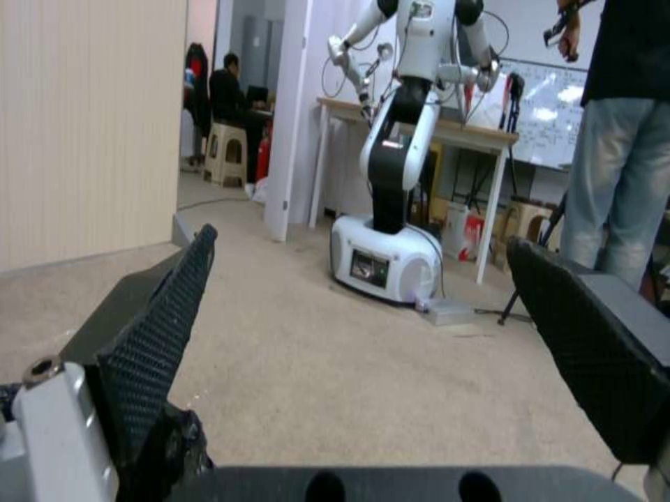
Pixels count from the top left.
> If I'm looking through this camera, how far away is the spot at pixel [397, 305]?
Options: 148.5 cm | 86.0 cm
148.5 cm
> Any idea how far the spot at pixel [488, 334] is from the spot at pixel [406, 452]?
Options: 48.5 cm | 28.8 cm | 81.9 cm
81.9 cm
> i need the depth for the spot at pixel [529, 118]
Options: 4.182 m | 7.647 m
4.182 m
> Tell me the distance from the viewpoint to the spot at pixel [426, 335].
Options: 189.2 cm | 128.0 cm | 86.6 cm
128.0 cm
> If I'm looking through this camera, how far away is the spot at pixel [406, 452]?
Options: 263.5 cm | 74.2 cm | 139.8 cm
74.2 cm
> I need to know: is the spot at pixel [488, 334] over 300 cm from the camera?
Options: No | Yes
No
